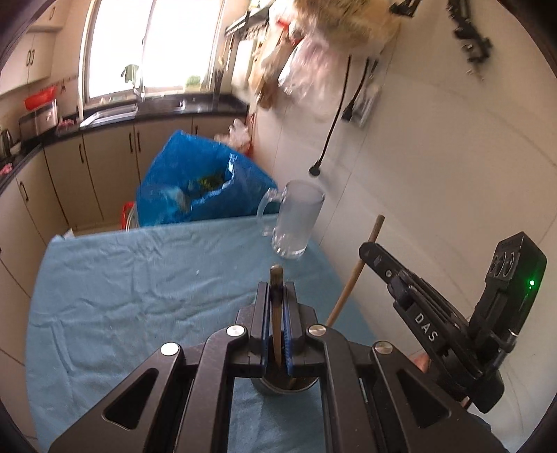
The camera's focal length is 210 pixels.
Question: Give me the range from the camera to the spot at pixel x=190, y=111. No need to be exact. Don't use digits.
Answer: one hundred seven centimetres

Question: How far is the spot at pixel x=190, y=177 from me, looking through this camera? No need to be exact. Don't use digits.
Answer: sixty-eight centimetres

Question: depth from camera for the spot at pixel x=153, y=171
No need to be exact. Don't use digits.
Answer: fifty-six centimetres

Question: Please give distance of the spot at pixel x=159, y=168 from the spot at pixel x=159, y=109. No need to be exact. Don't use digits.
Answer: eighty-one centimetres

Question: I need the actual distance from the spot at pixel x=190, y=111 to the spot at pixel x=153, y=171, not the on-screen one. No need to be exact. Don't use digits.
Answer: seventy-six centimetres

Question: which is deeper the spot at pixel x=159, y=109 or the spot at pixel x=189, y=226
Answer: the spot at pixel x=159, y=109

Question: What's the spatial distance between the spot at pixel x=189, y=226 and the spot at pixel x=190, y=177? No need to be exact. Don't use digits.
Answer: twenty-nine centimetres

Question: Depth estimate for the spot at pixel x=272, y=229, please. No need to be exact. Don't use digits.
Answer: fifty-three centimetres

